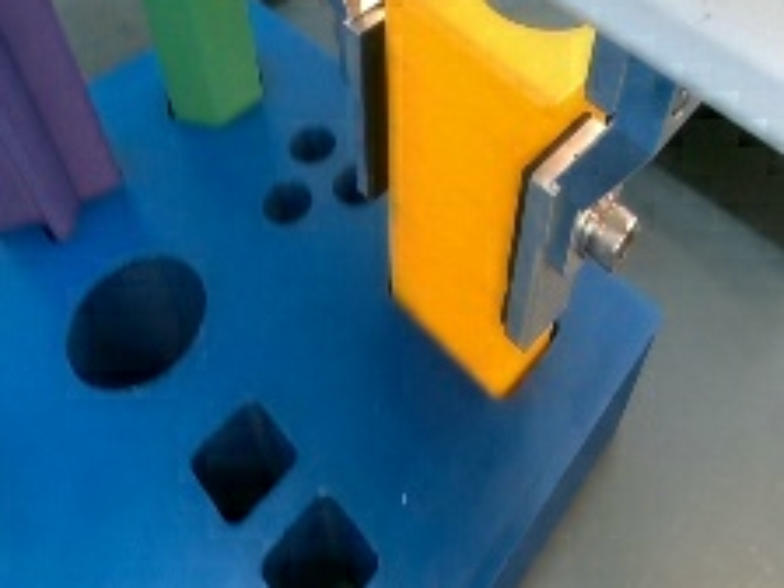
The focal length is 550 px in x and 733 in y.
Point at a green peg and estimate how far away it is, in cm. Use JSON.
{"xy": [190, 5], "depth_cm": 18.6}
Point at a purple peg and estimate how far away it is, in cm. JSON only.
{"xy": [33, 89], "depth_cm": 16.2}
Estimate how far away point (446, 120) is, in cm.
12.0
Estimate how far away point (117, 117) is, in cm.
21.8
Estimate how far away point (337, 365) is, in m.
0.16
